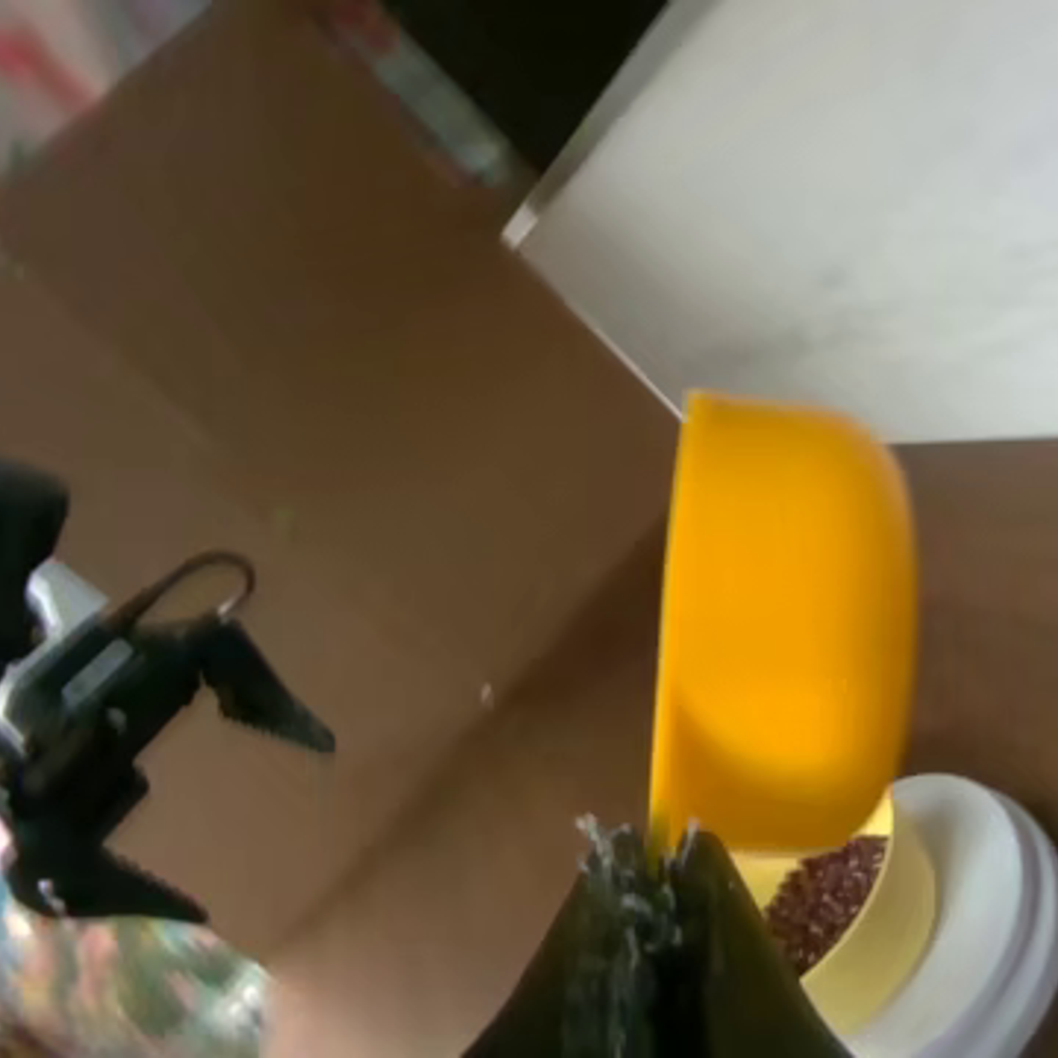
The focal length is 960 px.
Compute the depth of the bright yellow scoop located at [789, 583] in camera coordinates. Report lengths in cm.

The depth is 11.3cm.

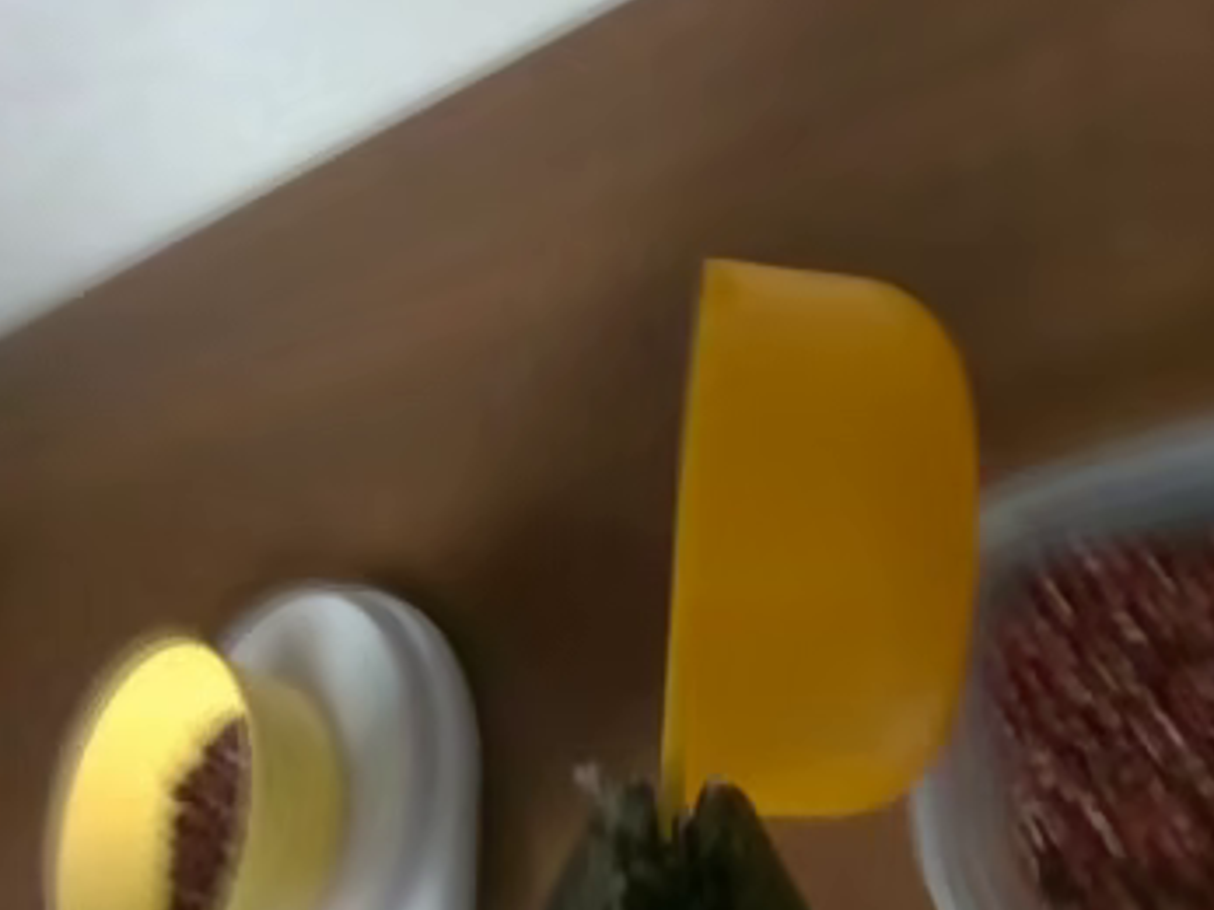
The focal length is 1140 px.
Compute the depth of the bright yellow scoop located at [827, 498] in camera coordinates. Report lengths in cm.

The depth is 11.1cm.

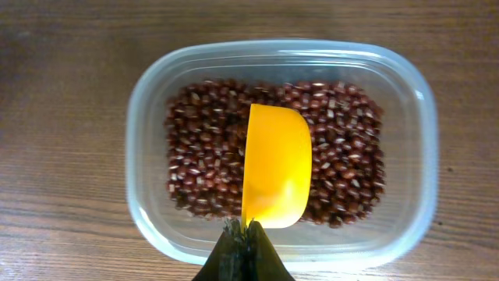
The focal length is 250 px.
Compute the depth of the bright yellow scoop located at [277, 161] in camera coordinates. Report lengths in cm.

The depth is 10.8cm.

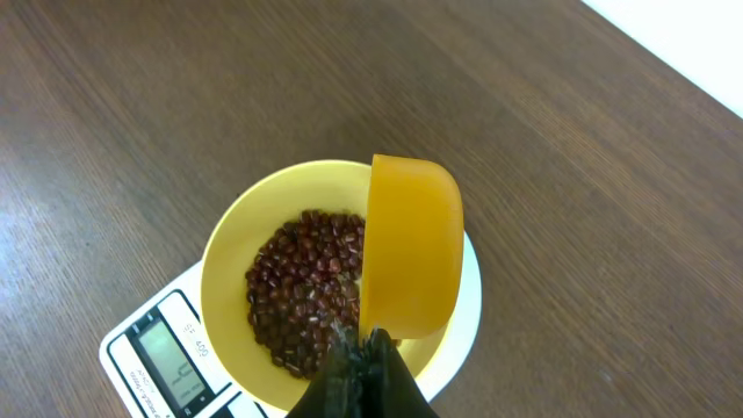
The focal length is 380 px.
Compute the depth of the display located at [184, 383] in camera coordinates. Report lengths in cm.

The depth is 21.5cm.

